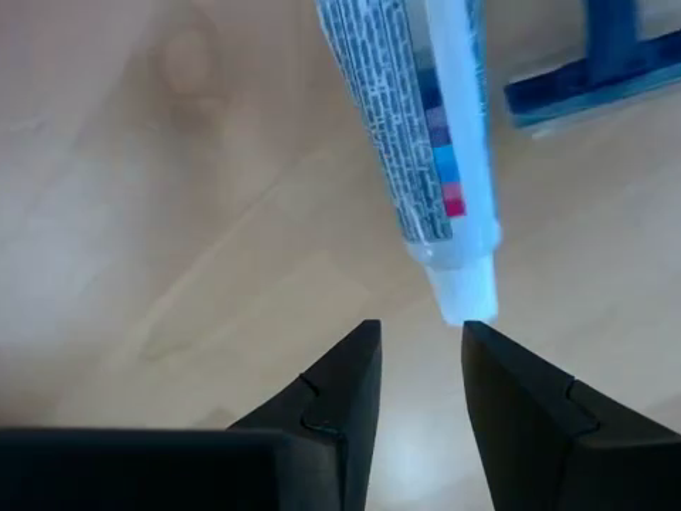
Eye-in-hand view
sideways + vertical offset from gripper axis to the small white toothpaste tube at pixel (406, 43)
In cm, please.
0 to the left; 6 up
